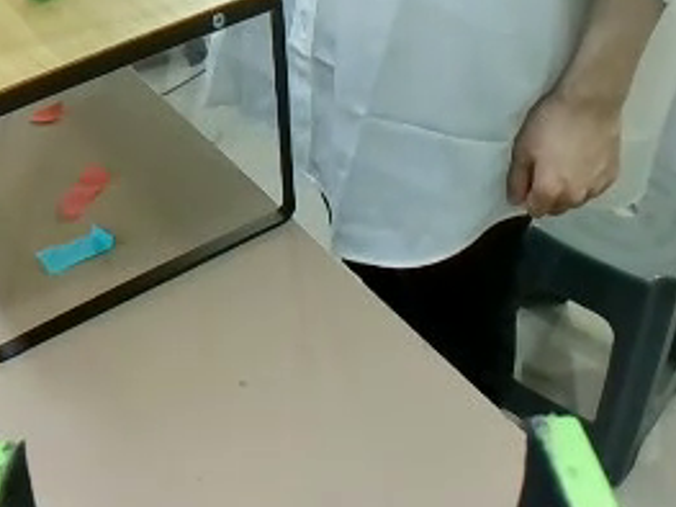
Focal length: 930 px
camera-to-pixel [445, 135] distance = 693 mm
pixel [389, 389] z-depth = 482 mm
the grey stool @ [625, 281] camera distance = 1189 mm
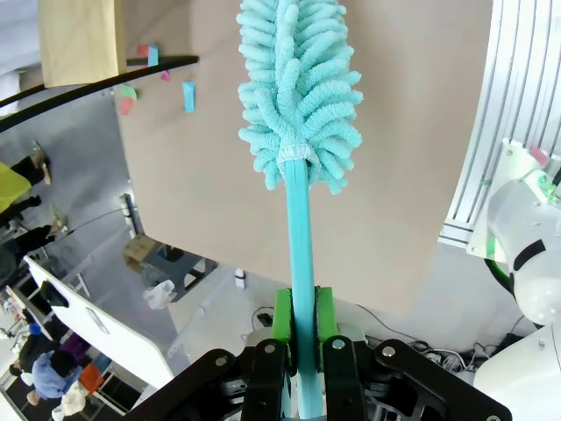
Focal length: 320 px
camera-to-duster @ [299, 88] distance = 133 mm
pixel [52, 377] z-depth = 2881 mm
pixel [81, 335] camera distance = 1647 mm
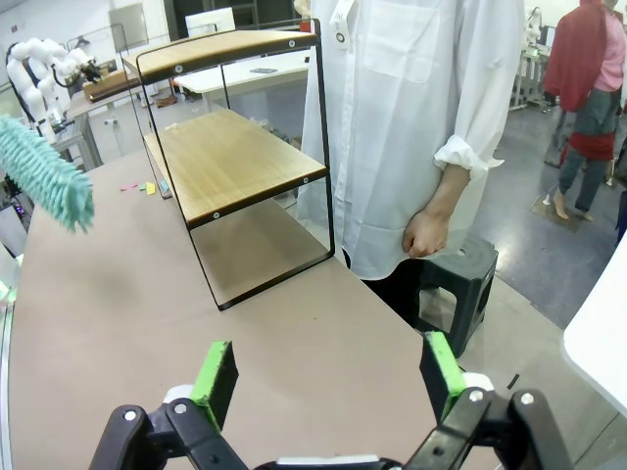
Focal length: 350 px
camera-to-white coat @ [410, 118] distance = 557 mm
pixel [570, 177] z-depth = 1852 mm
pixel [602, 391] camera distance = 332 mm
